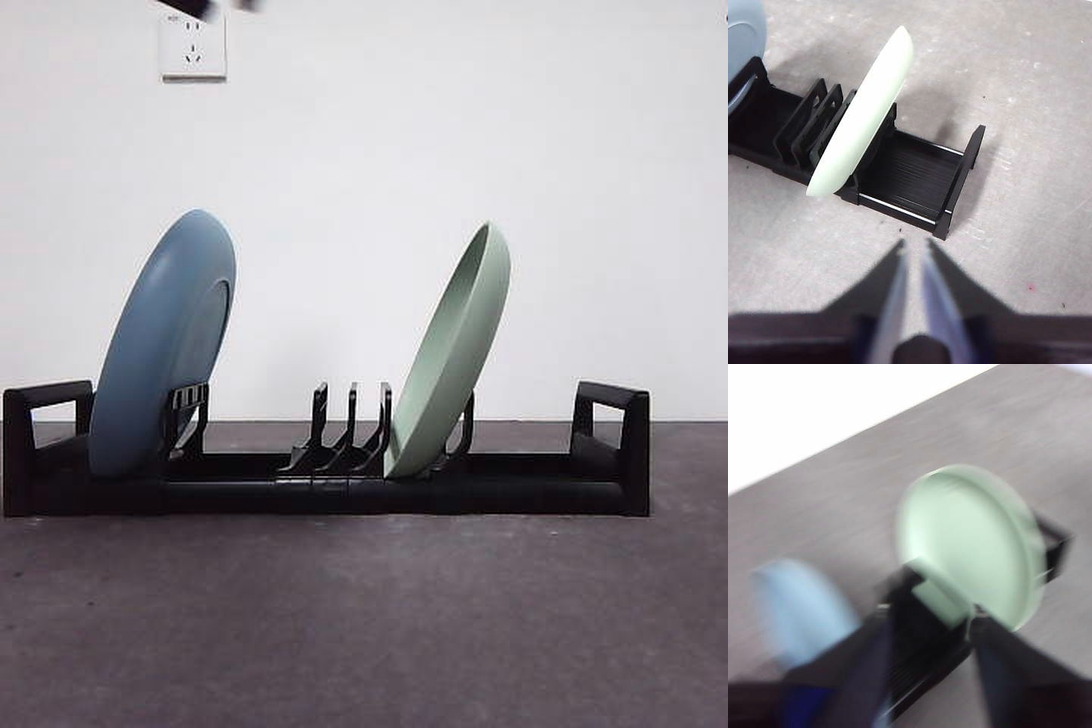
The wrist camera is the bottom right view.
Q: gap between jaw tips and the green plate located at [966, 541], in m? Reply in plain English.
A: The green plate located at [966, 541] sits 0.282 m from the gripper's fingertips.
